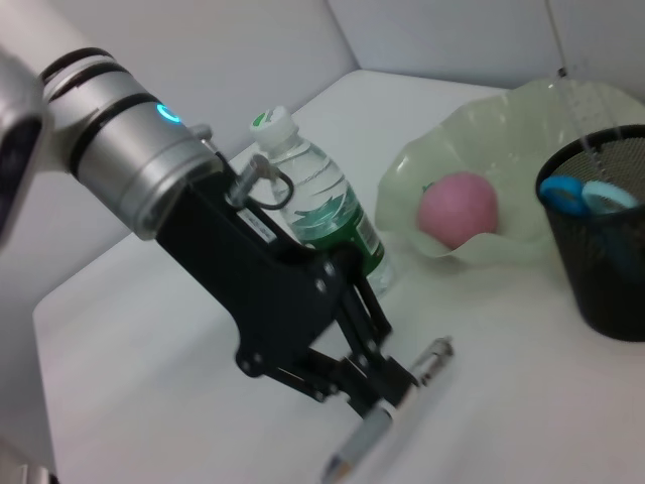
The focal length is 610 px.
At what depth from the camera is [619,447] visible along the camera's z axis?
33.1cm

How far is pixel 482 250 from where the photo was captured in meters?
0.442

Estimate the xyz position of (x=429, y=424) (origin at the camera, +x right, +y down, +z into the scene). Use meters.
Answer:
(0.065, 0.117, 0.399)

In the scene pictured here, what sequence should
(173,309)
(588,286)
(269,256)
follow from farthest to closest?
(173,309)
(588,286)
(269,256)

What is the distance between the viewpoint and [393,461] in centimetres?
39.0

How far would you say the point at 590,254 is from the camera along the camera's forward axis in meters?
0.345

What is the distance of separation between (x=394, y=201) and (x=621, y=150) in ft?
0.680

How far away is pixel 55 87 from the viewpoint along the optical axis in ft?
1.026

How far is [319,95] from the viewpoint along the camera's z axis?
963 millimetres

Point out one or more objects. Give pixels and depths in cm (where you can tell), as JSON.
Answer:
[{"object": "pale green fruit plate", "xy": [523, 122], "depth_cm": 55.4}, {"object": "black mesh pen holder", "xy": [602, 251]}, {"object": "pink peach", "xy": [458, 209], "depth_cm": 47.7}]

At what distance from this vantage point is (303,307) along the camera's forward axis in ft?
1.022

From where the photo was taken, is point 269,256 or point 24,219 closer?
point 269,256

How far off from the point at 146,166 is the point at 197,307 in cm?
35.3

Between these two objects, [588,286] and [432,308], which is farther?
[432,308]

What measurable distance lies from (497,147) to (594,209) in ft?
0.802

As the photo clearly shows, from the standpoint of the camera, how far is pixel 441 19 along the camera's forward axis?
28.17 inches

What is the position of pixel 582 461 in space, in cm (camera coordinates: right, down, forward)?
(13.7, 11.8, 33.4)

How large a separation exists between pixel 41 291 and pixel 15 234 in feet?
0.300
